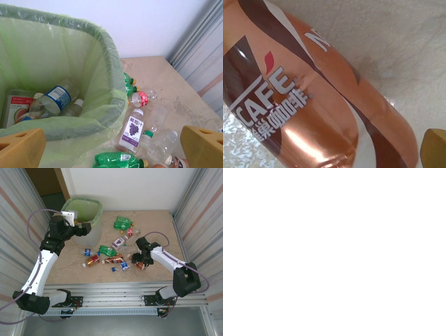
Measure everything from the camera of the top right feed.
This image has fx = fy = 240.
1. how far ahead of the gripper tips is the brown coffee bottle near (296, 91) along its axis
0.009 meters
